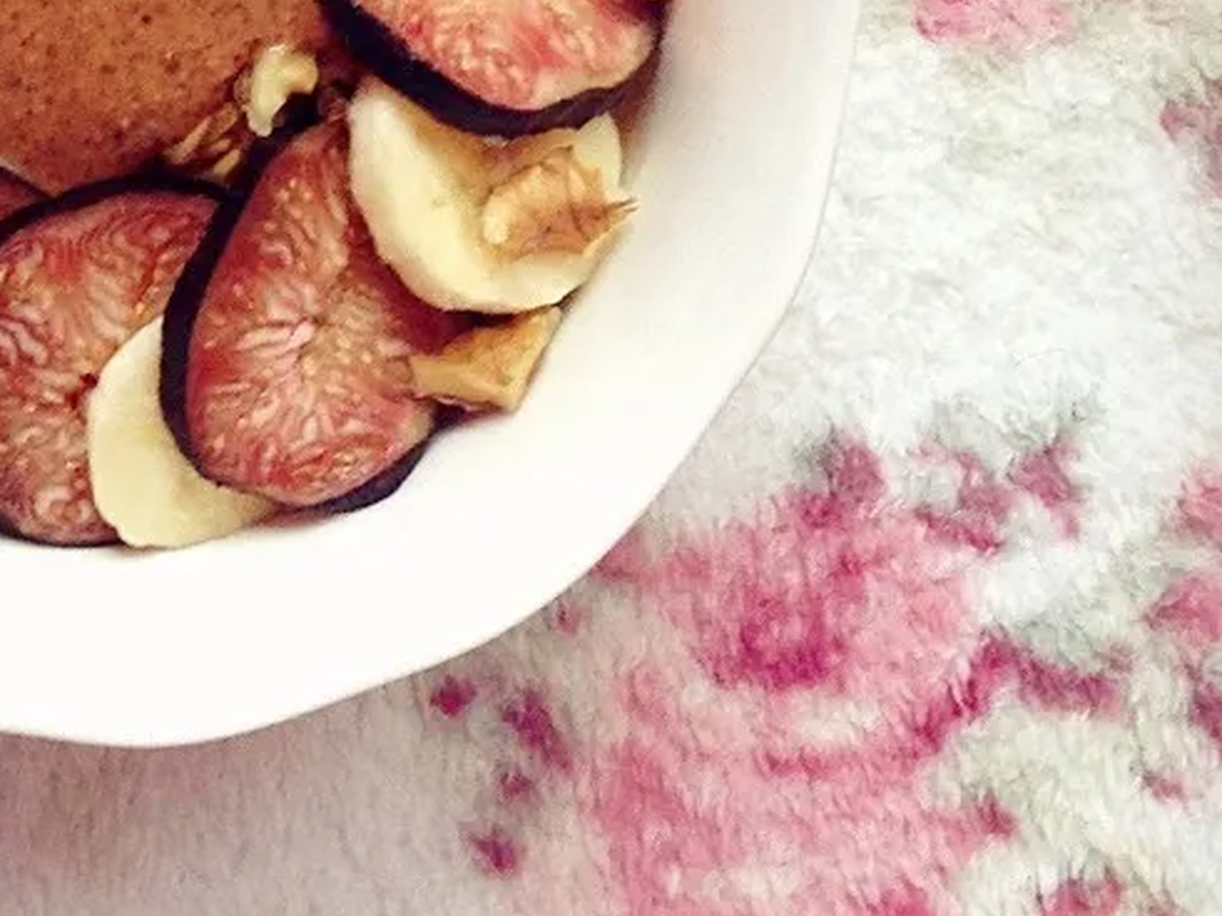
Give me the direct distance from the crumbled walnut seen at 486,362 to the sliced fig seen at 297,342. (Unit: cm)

2 cm

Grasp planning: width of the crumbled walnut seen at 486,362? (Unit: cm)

1 cm

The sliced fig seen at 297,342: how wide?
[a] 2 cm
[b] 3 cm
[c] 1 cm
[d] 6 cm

b

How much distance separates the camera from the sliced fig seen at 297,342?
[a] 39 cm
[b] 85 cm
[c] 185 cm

a

